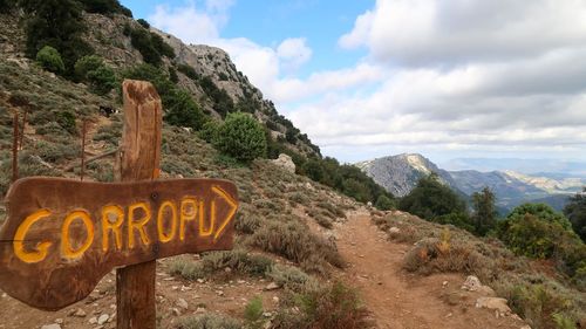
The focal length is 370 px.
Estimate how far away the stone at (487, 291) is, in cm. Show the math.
Opposite edges: (476, 291), (494, 291)
Physical size ≈ 32.7 cm
Size in the image = 494 − 476 = 18 px
Distance = focal length × physical size ÷ size in the image = 370 × 32.7 ÷ 18 = 672.2 cm
